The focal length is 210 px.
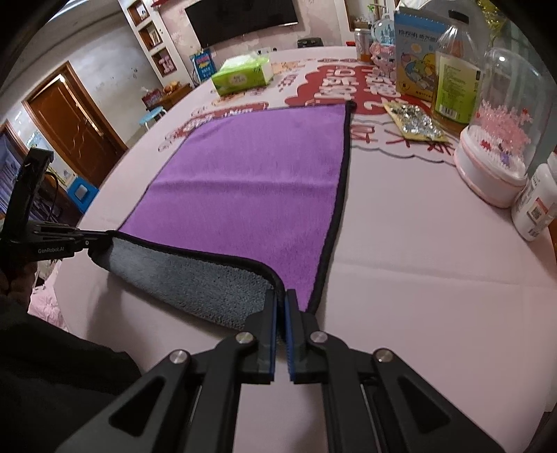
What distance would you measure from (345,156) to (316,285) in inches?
5.90

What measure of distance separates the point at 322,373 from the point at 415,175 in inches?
8.71

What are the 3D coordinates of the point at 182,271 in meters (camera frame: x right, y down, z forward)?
(-0.083, 0.027, 0.168)

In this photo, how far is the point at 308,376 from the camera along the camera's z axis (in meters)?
0.061

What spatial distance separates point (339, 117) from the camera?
26.4cm

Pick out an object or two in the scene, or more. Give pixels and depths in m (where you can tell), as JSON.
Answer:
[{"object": "foil packet", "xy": [414, 120], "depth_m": 0.230}, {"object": "blue picture box", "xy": [417, 59]}, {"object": "green label", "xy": [456, 76]}, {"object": "small white bottle", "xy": [536, 206]}]

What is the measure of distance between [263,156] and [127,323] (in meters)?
0.261

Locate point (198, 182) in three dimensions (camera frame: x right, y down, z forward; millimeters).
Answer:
(-107, -75, 258)

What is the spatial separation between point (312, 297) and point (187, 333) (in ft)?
0.377

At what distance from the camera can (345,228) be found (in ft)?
0.598

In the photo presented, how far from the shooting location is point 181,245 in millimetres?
211

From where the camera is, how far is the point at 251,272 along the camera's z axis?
141mm

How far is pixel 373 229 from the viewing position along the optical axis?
6.87 inches

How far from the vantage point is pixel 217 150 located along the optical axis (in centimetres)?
28.8

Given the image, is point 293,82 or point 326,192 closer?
point 326,192

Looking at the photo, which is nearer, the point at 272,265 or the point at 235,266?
the point at 235,266

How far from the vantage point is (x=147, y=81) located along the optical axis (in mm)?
2466

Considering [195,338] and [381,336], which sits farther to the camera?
[195,338]
